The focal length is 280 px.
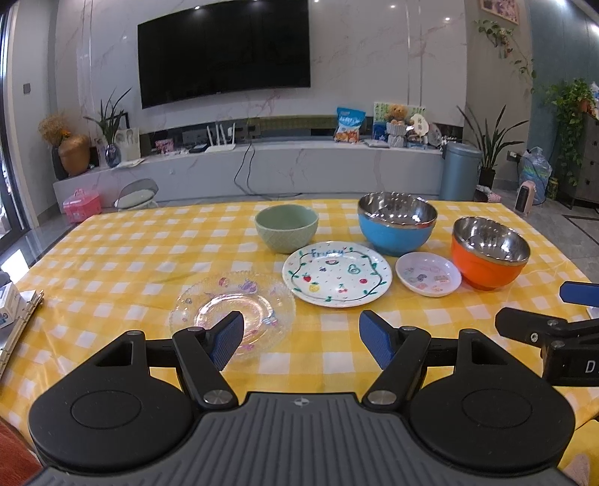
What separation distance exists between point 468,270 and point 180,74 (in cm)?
193.9

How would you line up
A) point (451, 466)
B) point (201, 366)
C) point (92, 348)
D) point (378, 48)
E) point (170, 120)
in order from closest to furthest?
point (451, 466) < point (201, 366) < point (92, 348) < point (378, 48) < point (170, 120)

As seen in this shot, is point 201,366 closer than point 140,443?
No

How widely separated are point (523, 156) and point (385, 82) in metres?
1.367

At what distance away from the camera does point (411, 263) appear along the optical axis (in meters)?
0.385

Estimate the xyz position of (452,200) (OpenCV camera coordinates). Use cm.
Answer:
(97.3, -31.4, 156.8)

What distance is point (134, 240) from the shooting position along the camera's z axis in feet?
1.579

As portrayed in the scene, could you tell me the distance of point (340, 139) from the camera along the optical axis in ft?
5.782

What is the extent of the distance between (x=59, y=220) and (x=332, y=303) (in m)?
2.466

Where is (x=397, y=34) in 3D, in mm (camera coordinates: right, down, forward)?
(659, -1453, 1382)

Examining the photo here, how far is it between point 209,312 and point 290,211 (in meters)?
0.219

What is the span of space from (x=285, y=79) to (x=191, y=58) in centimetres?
64.9

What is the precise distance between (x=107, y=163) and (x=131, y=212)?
157.5 cm

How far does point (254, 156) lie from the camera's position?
1.632m

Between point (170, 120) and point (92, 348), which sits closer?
point (92, 348)

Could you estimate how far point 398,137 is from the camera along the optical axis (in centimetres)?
166.8

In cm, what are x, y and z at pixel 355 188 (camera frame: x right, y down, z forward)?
(35.9, -39.3, 173.8)

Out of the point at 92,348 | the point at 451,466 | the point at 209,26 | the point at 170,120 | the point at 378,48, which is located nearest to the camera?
the point at 451,466

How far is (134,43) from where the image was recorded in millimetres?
1329

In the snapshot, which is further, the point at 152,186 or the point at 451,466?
the point at 152,186

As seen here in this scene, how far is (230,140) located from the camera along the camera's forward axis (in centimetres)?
175.6

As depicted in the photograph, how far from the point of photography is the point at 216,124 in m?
1.730

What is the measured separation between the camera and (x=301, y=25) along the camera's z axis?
131.4cm
